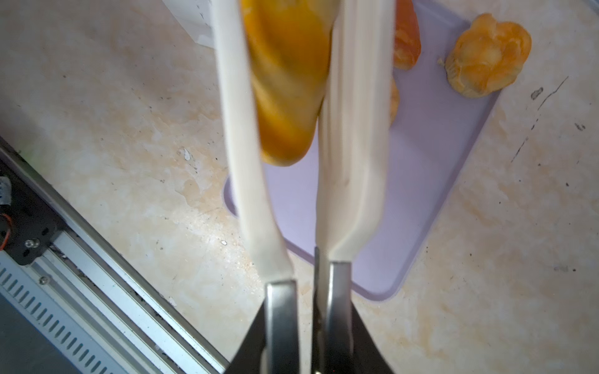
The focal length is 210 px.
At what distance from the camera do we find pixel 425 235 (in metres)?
0.281

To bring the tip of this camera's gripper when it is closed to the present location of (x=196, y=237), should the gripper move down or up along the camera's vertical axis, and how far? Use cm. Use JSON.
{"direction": "down", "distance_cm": 2.1}

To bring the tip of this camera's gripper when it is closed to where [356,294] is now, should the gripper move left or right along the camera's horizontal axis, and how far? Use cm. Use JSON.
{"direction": "right", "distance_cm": 7.1}

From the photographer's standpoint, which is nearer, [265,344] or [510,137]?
[265,344]

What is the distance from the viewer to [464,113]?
0.293 m

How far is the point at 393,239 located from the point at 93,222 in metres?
0.412

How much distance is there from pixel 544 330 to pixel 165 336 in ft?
1.704

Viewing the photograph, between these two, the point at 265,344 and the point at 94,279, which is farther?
the point at 94,279

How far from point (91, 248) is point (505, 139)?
59.5 centimetres

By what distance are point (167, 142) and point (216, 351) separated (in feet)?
0.910

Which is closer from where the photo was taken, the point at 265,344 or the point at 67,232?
the point at 265,344

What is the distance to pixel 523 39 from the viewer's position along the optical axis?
25.4 cm

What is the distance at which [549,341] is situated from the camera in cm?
28.9

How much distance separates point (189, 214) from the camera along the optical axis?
11.43 inches

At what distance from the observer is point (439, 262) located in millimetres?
290

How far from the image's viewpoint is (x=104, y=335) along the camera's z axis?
0.280 meters

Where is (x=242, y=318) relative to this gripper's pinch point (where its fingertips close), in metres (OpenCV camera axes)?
(-0.083, 0.124, 0.192)

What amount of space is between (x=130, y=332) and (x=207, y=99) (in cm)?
31.5

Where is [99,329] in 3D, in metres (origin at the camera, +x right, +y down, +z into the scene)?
(-0.273, 0.184, 0.280)

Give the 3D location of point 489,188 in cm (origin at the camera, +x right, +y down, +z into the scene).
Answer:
(26.0, 0.8, 29.4)

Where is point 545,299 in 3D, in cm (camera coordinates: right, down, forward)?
(33.5, 15.3, 29.1)

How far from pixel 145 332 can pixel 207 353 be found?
0.288 feet

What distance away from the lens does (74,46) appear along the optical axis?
0.296 meters

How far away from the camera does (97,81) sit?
29.5cm

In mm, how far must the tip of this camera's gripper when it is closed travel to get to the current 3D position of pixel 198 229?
243
